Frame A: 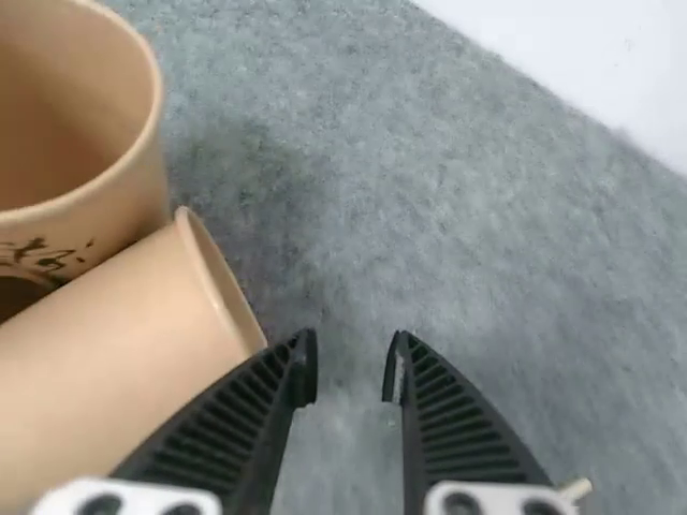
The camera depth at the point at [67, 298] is 15 cm.
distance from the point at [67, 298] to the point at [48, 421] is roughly 4 cm
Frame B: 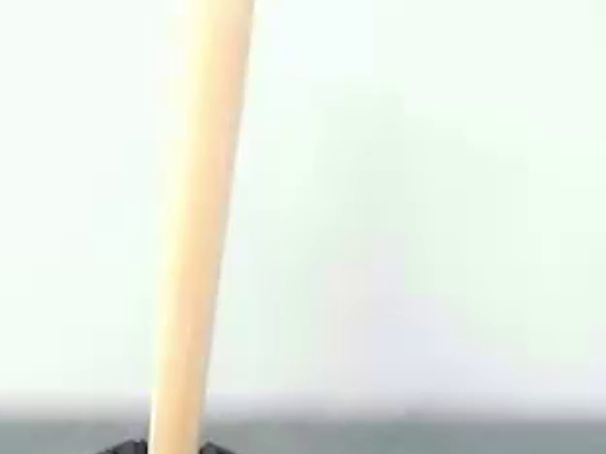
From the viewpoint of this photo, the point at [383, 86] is 45 cm away.
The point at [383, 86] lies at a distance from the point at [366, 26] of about 3 cm.
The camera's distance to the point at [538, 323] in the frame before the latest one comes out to 20 cm.
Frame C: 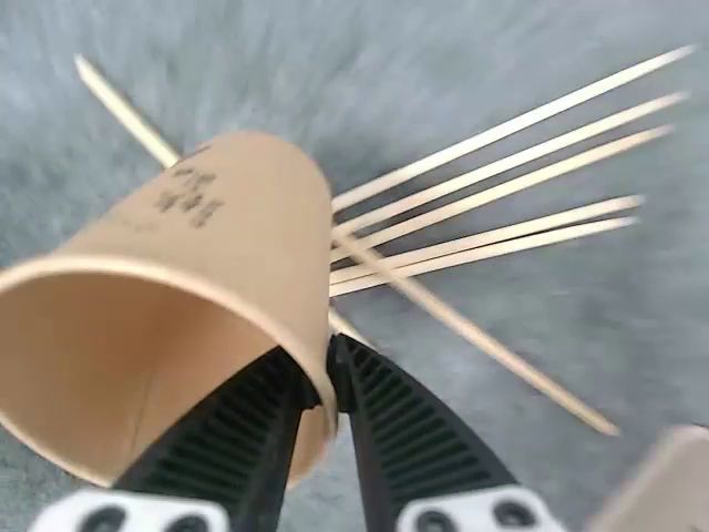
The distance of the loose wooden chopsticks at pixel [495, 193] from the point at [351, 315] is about 9 cm.
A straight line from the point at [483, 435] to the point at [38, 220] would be 24 cm long.
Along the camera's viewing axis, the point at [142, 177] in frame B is 47 cm out.
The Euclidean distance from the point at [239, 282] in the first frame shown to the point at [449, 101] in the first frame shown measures 15 cm.
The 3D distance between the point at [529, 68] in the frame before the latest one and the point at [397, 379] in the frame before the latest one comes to 20 cm.
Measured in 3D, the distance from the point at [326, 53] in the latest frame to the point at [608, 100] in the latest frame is 13 cm.
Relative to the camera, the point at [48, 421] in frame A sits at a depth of 13 cm.
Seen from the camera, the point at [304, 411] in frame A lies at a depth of 18 cm.
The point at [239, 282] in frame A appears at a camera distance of 20 cm.
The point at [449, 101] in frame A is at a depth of 26 cm.
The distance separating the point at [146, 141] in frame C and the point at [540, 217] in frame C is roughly 18 cm.
